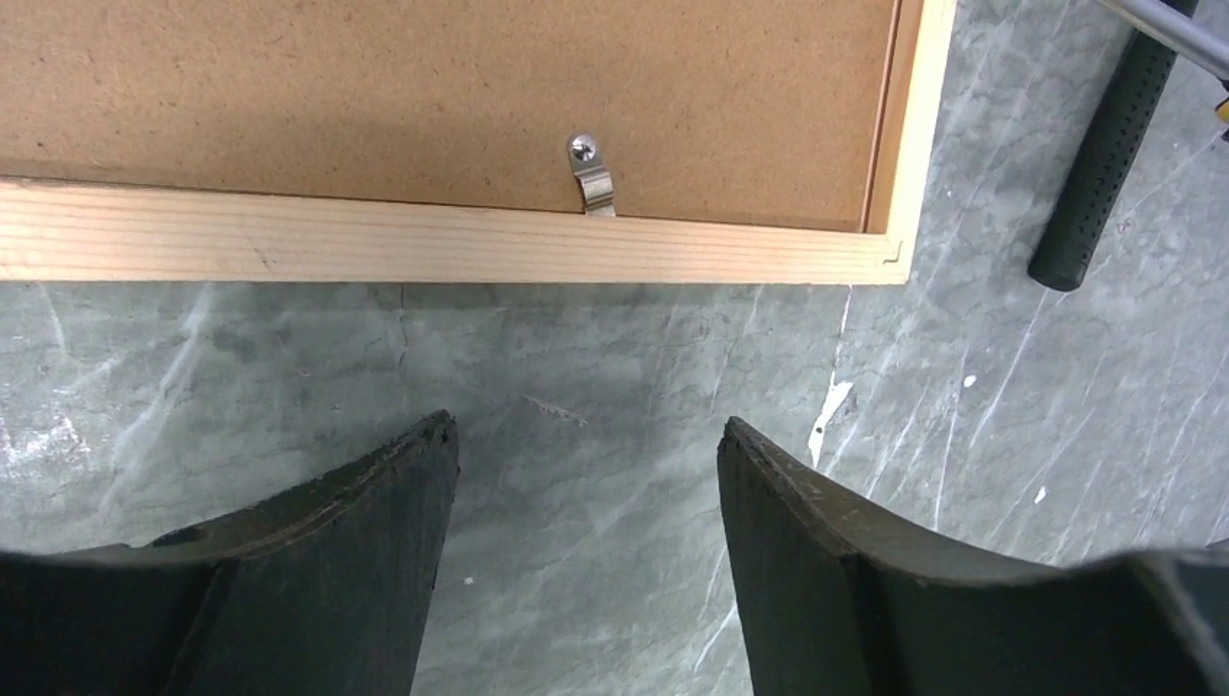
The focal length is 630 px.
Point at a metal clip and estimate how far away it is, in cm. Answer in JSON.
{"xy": [589, 171], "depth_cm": 14.3}
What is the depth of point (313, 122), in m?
0.116
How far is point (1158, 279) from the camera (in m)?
0.325
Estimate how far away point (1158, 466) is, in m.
0.384
